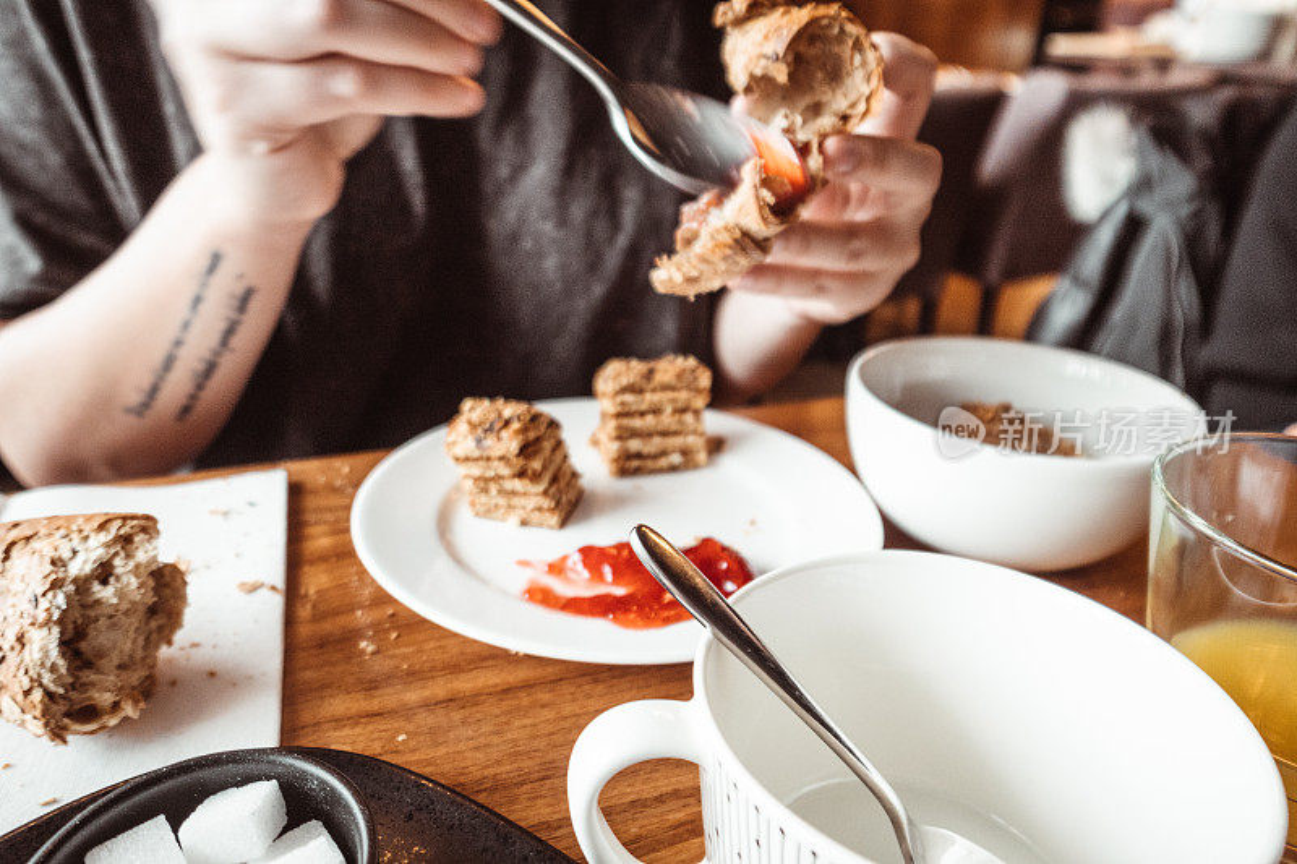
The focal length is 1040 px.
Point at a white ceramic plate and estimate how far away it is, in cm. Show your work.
Pixel: (683, 506)
Edges: (362, 560), (868, 501)
Size in the image = sqrt((868 - 362)**2 + (560 - 501)**2) = 509 px
Actual size ~ 20.5 cm
Depth = focal length * actual size / size in the image = 1040 * 20.5 / 509 = 41.9 cm
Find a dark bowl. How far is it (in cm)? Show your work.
Pixel: (211, 780)
Edges: (33, 858), (357, 793)
Size in the image = sqrt((357 - 33)**2 + (858 - 793)**2) = 330 px
Actual size ~ 7.5 cm
Depth = focal length * actual size / size in the image = 1040 * 7.5 / 330 = 23.6 cm
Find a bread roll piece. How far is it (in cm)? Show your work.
Pixel: (722, 237)
Edges: (659, 292), (772, 188)
Size in the image = sqrt((772 - 659)**2 + (292 - 188)**2) = 154 px
Actual size ~ 5.9 cm
Depth = focal length * actual size / size in the image = 1040 * 5.9 / 154 = 39.8 cm
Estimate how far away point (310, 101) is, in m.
0.419
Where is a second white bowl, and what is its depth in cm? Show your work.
Pixel: (999, 477)
Edges: (847, 425), (1194, 435)
Size in the image = sqrt((1194 - 847)**2 + (435 - 425)**2) = 347 px
Actual size ~ 12.5 cm
Depth = focal length * actual size / size in the image = 1040 * 12.5 / 347 = 37.5 cm
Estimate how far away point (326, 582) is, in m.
0.374
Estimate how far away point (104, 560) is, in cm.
30.4
